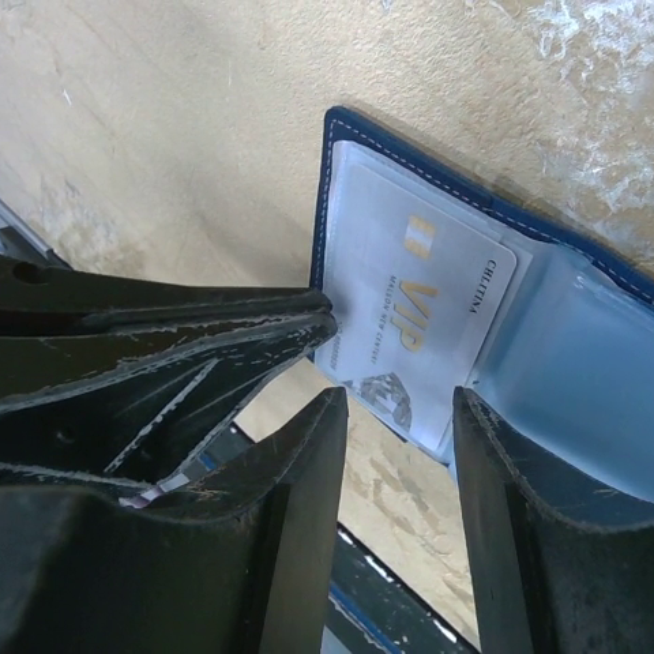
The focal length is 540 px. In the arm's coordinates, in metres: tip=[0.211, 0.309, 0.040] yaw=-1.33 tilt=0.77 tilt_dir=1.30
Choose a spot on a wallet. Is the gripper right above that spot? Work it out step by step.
Wallet: at (455, 286)
Spot straight below the gripper: (437, 370)
Offset right in the image ≈ 0.006 m
Offset up in the image ≈ 0.029 m
Image right, in the arm's axes = (cos(yaw), sin(yaw)) = (cos(-1.33), sin(-1.33)) = (0.238, -0.971)
Image up, in the arm's axes = (-sin(yaw), cos(yaw)) = (0.971, 0.238)
Move = offset right * image right + offset up * image up = 0.006 * (0.238, -0.971) + 0.029 * (0.971, 0.238) = (0.030, 0.001) m
New position = tip + move = (0.211, 0.309) + (0.030, 0.001) = (0.241, 0.310) m
Length of the move = sqrt(0.030^2 + 0.001^2) = 0.030 m
Lined up (within 0.02 m)? 0.030 >= 0.02, so no
